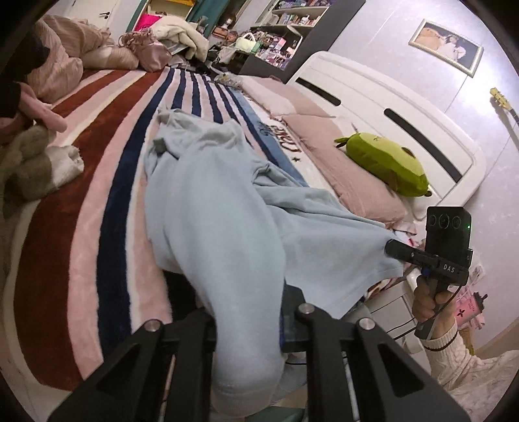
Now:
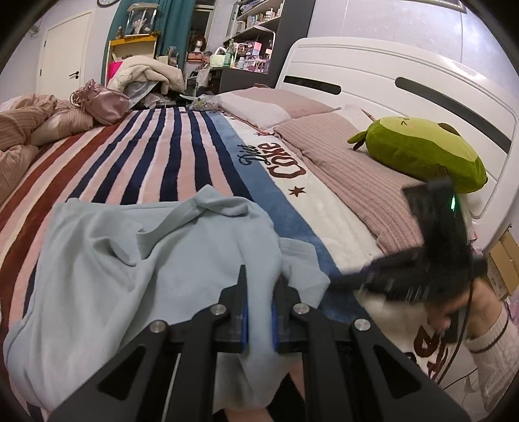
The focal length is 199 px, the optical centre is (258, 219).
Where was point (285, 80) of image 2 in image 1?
[297, 80]
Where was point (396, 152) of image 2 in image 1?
[364, 155]
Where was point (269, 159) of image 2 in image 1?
[279, 137]
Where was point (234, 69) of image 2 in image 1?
[257, 57]
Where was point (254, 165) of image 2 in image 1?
[270, 137]
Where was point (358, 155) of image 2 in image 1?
[339, 151]
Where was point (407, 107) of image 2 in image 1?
[387, 131]
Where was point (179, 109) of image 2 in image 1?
[205, 77]
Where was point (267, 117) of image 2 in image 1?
[278, 107]
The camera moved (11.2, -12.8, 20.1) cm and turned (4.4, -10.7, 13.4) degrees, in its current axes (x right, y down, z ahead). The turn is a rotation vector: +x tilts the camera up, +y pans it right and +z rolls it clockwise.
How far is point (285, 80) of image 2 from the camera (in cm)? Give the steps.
In image 1: (297, 80)
Lens distortion: too large to triangulate
Depth by eye: about 113.3 cm
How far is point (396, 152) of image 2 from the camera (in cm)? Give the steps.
In image 1: (364, 155)
Lens distortion: too large to triangulate
Depth by eye: about 37.5 cm
